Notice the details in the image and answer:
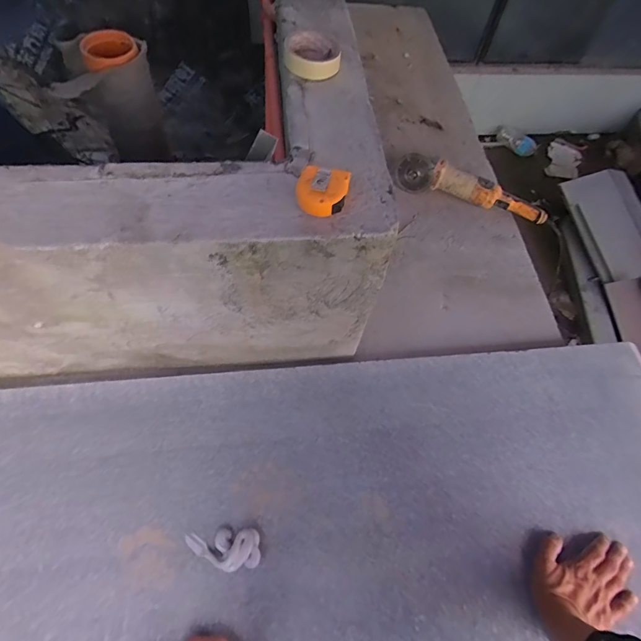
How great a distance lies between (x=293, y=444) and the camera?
2.249 feet

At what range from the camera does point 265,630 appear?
565 millimetres

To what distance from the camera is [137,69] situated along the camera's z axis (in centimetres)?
63.1

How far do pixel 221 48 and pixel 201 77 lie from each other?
0.510 feet

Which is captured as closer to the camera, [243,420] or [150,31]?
[243,420]

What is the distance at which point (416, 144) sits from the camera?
1.180 meters

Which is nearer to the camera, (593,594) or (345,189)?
(345,189)

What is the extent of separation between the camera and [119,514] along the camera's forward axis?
0.621m

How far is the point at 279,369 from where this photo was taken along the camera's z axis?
759 mm

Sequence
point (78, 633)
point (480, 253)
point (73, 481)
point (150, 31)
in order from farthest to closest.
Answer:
1. point (150, 31)
2. point (480, 253)
3. point (73, 481)
4. point (78, 633)

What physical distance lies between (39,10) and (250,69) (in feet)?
2.510

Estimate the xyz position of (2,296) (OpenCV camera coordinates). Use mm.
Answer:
(-397, -30, 482)

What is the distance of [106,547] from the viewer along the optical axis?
0.598m

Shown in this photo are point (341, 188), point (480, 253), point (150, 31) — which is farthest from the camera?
point (150, 31)

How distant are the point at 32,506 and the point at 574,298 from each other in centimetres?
210.0

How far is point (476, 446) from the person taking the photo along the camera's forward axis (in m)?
0.700

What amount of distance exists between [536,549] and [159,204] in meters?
0.769

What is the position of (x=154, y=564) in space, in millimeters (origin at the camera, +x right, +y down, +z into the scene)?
(-256, 376, 594)

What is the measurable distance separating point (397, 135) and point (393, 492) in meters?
1.038

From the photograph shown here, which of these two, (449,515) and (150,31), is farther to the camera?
(150,31)

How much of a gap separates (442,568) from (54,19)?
2091 mm

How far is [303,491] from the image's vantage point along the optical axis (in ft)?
2.142

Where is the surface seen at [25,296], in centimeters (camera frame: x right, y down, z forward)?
(-37.0, -3.1, 48.4)
